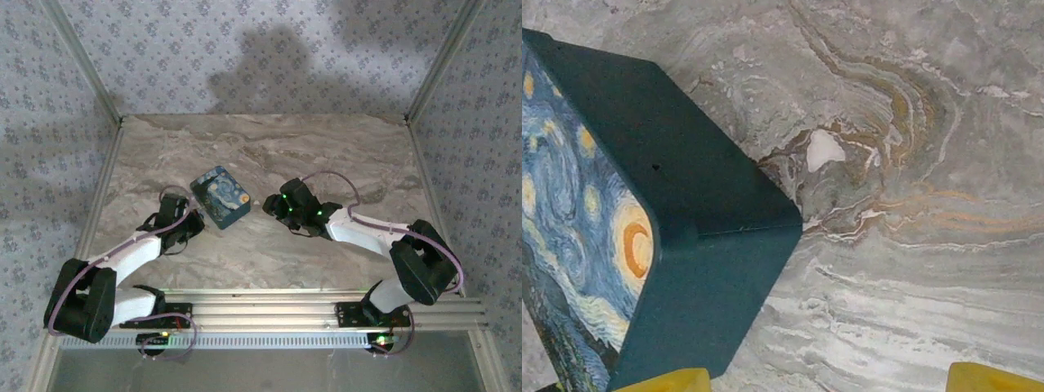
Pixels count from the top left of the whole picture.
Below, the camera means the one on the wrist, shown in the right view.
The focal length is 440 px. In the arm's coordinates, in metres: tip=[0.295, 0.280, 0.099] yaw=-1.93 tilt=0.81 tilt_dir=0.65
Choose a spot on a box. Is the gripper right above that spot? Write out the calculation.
Box: at (677, 210)
Where the gripper would land: (982, 310)
Error right in the image ≈ -0.079 m
Error up in the image ≈ 0.038 m
Image right, in the arm's axes = (cos(yaw), sin(yaw)) = (cos(-1.93), sin(-1.93)) = (-0.352, -0.936)
Image up, in the arm's axes = (-sin(yaw), cos(yaw)) = (0.936, -0.352)
Move = error right × image right + error up × image up = -0.079 × (-0.352, -0.936) + 0.038 × (0.936, -0.352) = (0.063, 0.061) m
New position = tip + move = (0.295, 0.280) + (0.063, 0.061) = (0.358, 0.341) m
Length of the move = √(0.063² + 0.061²) = 0.088 m
Lined up (within 0.02 m)? 0.088 ≥ 0.02, so no
